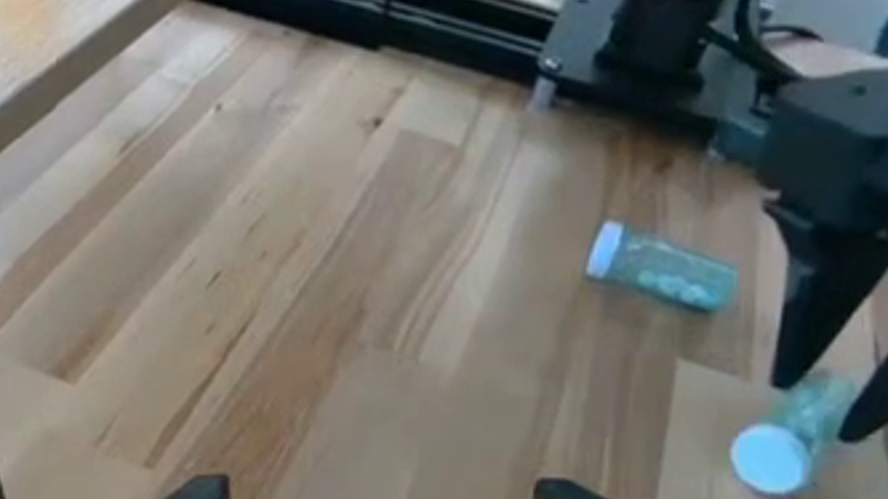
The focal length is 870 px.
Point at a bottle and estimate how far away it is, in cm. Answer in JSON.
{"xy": [641, 260], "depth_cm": 40.2}
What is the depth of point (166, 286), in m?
0.382
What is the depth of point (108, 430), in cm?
32.5
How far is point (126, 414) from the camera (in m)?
0.331
